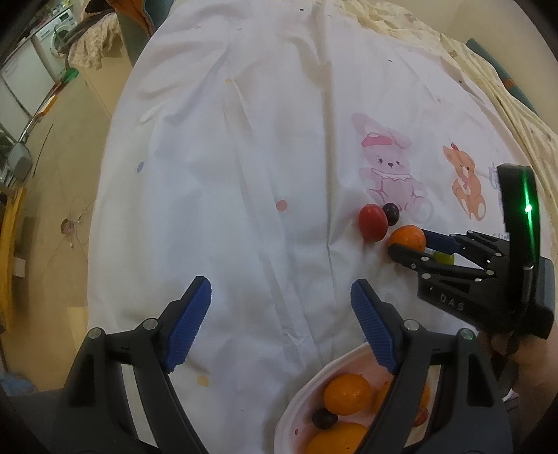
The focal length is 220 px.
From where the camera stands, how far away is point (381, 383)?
161mm

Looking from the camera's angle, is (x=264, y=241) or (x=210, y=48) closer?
(x=264, y=241)

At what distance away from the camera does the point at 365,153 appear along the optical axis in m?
0.243

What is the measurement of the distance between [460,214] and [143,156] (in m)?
0.398

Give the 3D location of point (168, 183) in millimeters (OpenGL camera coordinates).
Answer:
(-95, 35, -164)

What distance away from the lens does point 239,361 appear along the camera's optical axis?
0.480 ft

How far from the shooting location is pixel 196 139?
19.1 centimetres

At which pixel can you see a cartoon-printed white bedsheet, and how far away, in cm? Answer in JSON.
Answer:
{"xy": [243, 157], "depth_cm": 20.0}

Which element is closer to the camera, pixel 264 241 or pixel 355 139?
pixel 264 241

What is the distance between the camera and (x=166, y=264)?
14.5cm

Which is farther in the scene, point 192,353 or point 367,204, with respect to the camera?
point 367,204

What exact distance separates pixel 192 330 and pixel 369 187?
22.3 centimetres

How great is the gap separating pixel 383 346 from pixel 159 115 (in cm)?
24.7

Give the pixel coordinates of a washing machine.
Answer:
(60, 29)

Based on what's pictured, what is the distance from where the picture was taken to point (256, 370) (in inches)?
5.79

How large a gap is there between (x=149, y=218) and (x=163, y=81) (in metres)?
0.186

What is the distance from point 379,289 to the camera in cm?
19.6

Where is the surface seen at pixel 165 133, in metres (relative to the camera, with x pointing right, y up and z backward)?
(-0.110, 0.086, -0.171)

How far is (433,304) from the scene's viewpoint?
0.394 feet
